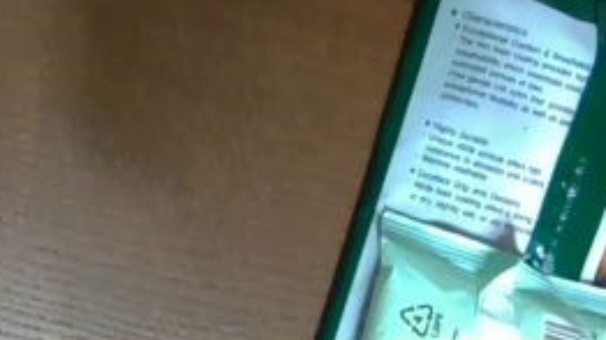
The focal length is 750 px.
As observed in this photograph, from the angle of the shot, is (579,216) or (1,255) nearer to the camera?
(1,255)

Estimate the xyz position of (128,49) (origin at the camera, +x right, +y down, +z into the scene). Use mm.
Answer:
(-52, -36, 221)

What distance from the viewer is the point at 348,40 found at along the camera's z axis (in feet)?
0.77

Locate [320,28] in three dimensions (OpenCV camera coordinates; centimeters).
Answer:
(0.5, -4.4, 23.3)

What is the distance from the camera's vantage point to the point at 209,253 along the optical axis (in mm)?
230

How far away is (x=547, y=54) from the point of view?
235 mm

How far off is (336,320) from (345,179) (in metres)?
0.04

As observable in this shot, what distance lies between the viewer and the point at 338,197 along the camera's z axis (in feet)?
0.78

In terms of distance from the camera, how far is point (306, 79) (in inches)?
9.19

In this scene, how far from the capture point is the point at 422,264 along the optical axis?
22.3cm

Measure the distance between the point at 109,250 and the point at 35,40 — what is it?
0.07 meters

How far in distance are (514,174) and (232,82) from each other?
9.2 cm

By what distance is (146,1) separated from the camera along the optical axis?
22.1cm

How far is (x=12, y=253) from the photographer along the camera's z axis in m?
0.22

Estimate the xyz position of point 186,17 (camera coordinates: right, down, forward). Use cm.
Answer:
(-3.5, -4.6, 22.4)

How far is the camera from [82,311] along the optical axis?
22.3 cm

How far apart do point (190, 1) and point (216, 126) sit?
0.126 feet

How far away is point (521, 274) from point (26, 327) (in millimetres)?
150

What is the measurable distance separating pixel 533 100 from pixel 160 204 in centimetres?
11.8
